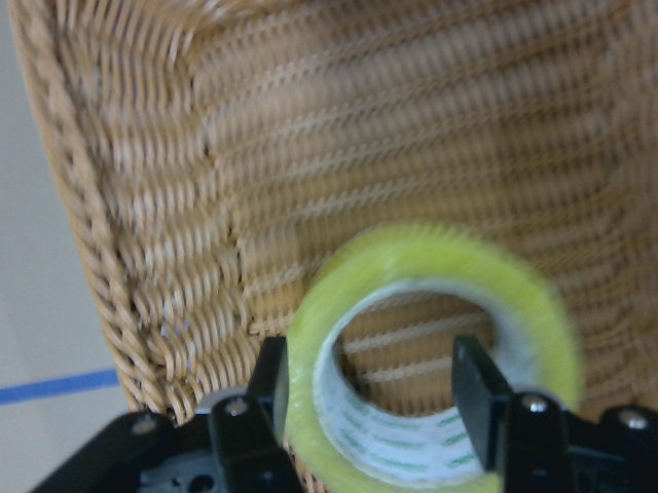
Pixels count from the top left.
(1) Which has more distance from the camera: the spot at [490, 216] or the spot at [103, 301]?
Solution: spot at [490, 216]
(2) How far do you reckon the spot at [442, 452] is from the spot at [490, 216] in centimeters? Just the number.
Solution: 9.8
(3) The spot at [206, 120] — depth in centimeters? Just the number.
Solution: 20.1
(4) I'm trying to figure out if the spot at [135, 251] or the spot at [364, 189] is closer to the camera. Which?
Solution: spot at [135, 251]
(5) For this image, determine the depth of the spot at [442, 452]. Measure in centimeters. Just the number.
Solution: 19.3
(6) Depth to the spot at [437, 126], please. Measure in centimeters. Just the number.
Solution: 19.6
